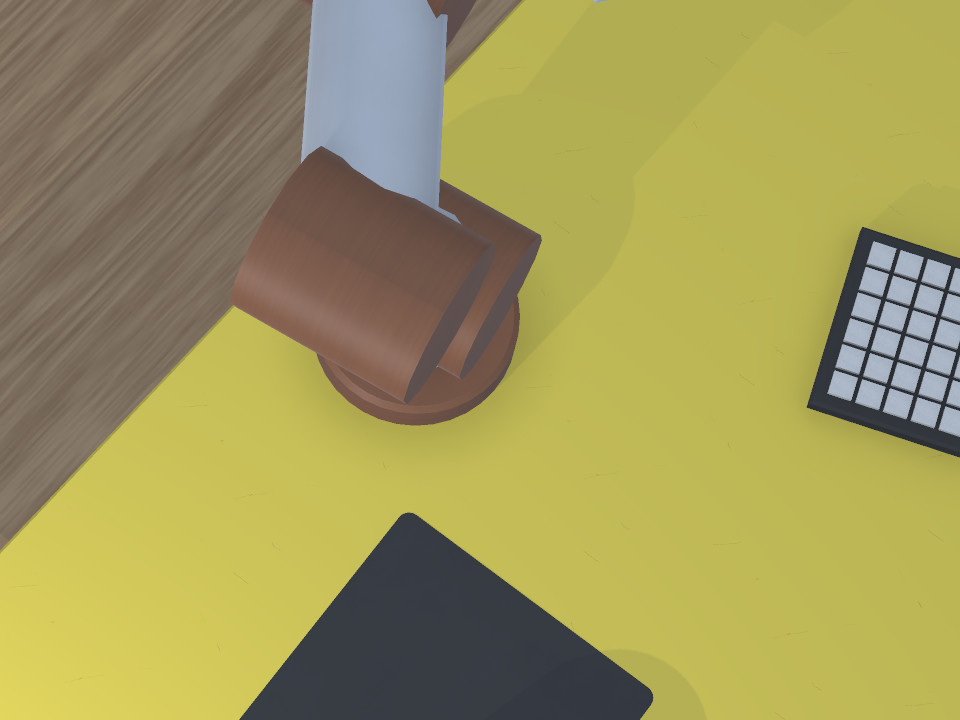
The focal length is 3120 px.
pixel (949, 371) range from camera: 2.05 m
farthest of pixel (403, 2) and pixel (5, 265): pixel (5, 265)
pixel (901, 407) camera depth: 2.04 m
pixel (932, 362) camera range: 2.05 m
